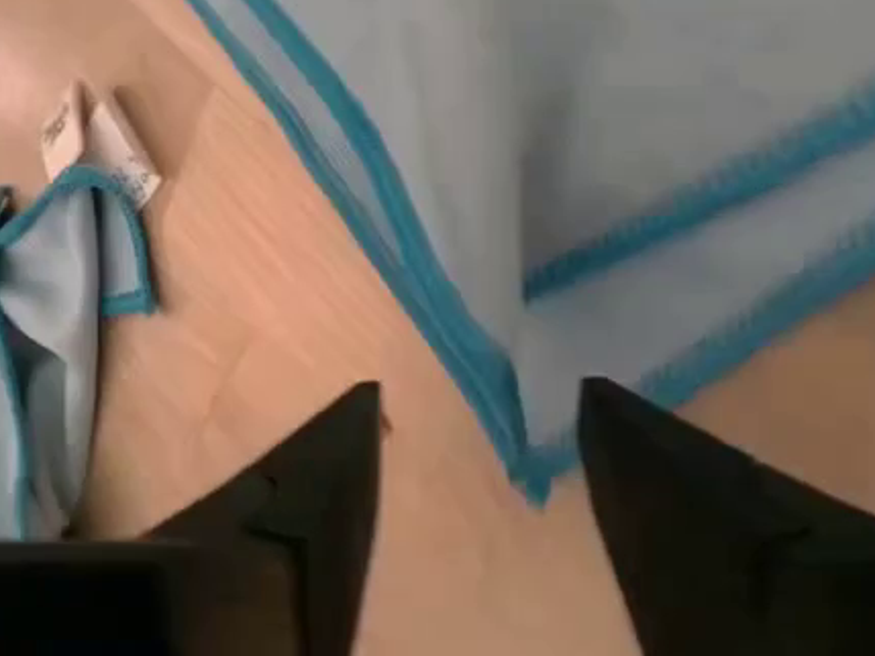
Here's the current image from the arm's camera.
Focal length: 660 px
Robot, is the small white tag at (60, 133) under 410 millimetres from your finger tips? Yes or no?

Yes.

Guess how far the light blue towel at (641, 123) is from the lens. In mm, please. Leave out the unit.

115

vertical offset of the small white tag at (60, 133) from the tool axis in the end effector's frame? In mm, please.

up 30

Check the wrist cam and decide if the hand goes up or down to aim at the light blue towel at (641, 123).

up

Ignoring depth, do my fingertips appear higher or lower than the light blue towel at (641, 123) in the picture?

Lower.

